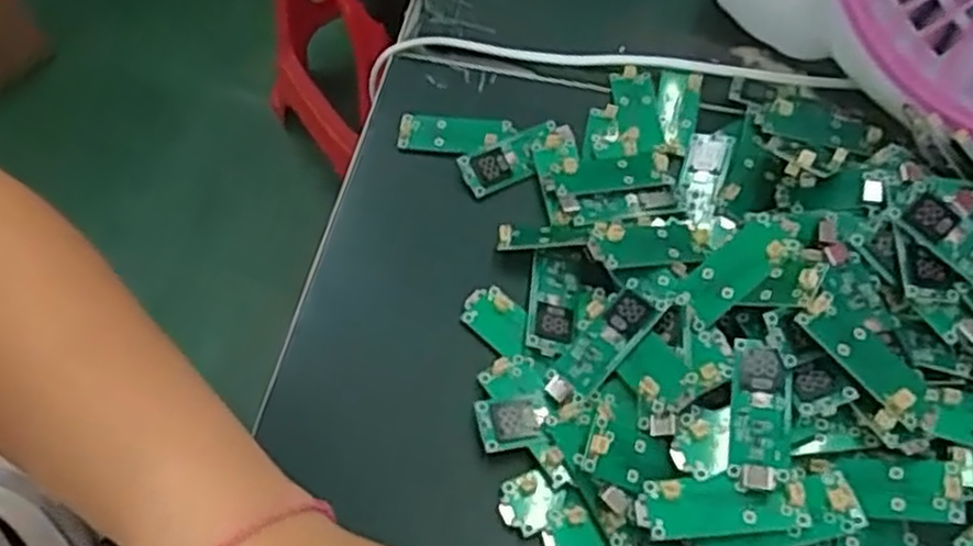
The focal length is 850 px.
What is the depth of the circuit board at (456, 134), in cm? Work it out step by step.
Endpoints: (399, 122), (514, 131)
Real span ≈ 5.0 cm
Span in the image = sqrt((514 - 399)^2 + (131 - 122)^2) = 115 px
Depth = focal length * real span / span in the image = 850 * 5.0 / 115 = 37.0 cm
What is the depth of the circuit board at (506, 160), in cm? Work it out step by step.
Endpoints: (458, 168), (555, 125)
Real span ≈ 4.5 cm
Span in the image = sqrt((555 - 458)^2 + (168 - 125)^2) = 106 px
Depth = focal length * real span / span in the image = 850 * 4.5 / 106 = 36.1 cm
